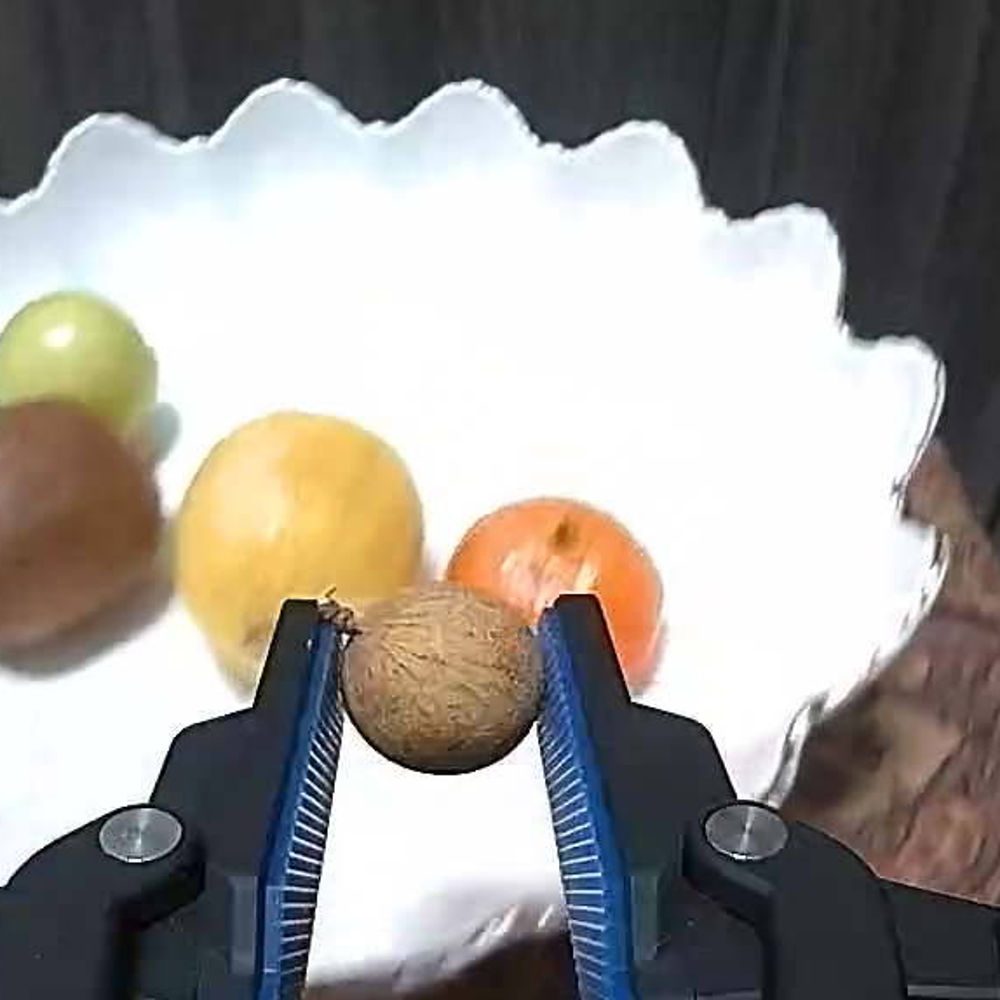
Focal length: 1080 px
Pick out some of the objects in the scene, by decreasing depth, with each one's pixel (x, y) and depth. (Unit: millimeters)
- yellow round fruit: [284, 506]; 209 mm
- brown kiwi: [438, 678]; 107 mm

